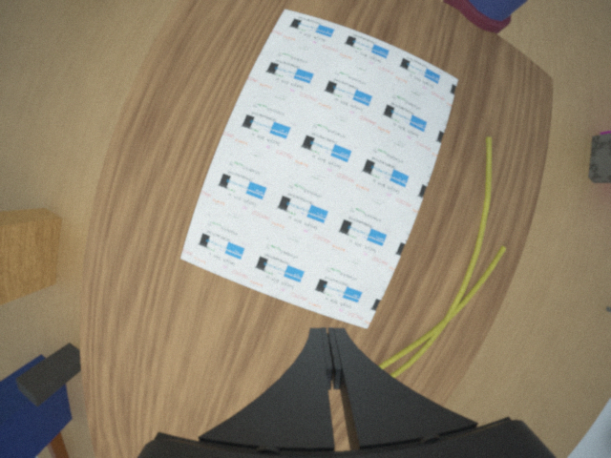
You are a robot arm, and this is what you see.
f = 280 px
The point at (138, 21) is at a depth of 105.1 cm.
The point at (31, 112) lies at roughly 108.8 cm from the camera.
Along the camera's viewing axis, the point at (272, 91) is 25.0 cm out.
